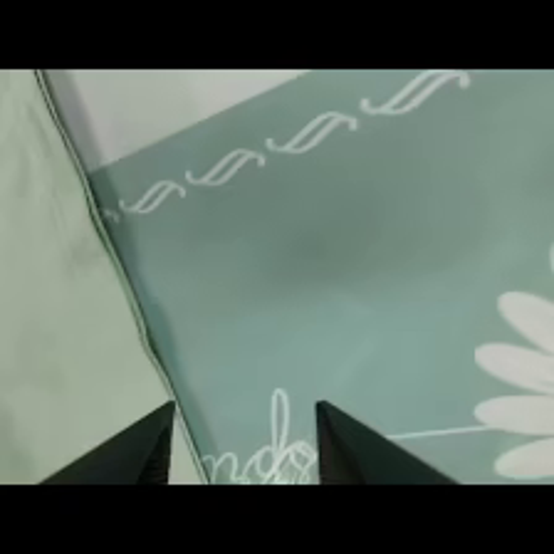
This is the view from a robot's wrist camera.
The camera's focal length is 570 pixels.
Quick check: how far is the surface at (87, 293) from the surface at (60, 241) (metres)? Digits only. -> 0.027
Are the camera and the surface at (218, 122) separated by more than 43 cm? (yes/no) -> no
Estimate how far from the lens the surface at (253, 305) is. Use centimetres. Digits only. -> 22.5
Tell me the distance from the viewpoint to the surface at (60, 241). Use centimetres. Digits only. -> 25.9
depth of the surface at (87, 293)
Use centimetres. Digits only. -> 26.2
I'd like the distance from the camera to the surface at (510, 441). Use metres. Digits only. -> 0.196
